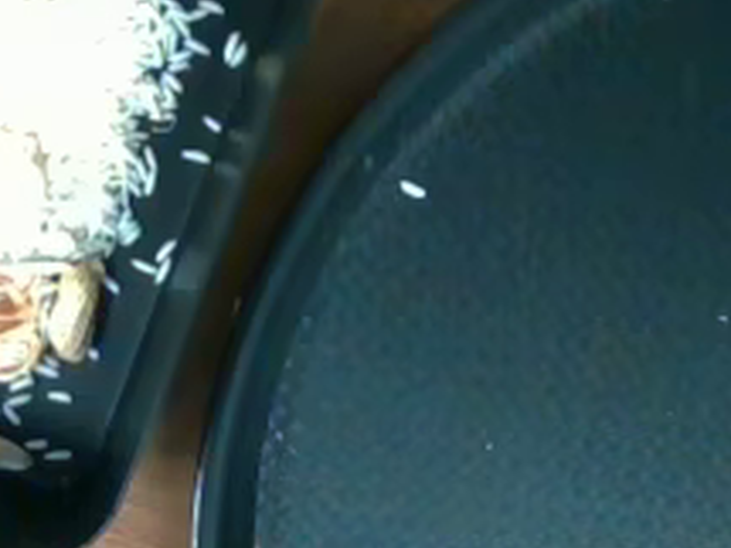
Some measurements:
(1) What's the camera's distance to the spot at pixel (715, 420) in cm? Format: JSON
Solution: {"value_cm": 29.8}
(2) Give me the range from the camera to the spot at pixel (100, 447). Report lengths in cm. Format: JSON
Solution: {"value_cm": 28.1}
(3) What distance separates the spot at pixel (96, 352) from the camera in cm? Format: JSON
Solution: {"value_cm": 27.9}
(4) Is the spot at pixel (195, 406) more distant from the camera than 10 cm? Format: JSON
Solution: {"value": true}
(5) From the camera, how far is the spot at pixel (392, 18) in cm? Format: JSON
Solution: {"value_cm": 28.3}
